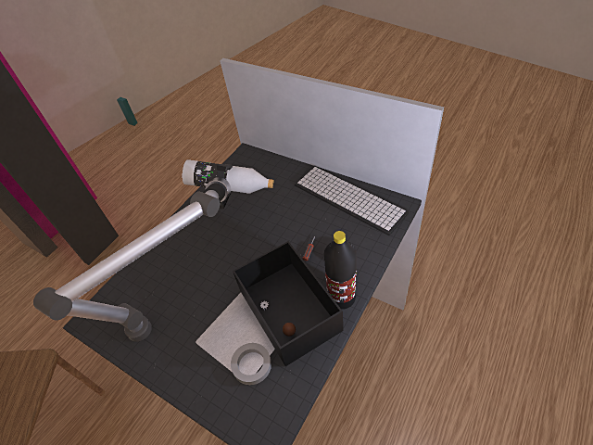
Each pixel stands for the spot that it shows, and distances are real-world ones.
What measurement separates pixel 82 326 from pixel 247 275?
0.56 meters

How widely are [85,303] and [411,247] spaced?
1255 mm

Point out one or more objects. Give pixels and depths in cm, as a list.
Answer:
- keyboard [352, 199]: 156.4 cm
- bottle [341, 270]: 113.2 cm

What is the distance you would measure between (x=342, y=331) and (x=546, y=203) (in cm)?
192.1

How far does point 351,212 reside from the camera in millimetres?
1527

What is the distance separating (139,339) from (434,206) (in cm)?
193.6

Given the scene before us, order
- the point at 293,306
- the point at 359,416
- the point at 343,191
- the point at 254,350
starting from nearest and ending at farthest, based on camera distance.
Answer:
the point at 254,350 < the point at 293,306 < the point at 343,191 < the point at 359,416

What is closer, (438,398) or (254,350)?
(254,350)

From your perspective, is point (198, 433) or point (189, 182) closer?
point (189, 182)

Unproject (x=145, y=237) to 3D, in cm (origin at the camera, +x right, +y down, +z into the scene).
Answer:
(-39.8, 4.0, 109.6)

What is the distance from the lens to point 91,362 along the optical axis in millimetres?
2151

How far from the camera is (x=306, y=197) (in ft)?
5.31

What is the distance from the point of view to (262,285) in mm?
1377

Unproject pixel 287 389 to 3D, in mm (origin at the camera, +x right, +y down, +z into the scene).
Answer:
(-24, 461, 1153)

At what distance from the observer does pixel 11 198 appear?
7.631ft

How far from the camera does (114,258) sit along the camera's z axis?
1054mm

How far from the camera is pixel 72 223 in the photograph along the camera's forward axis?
236.8 centimetres

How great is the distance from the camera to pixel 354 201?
5.109 ft
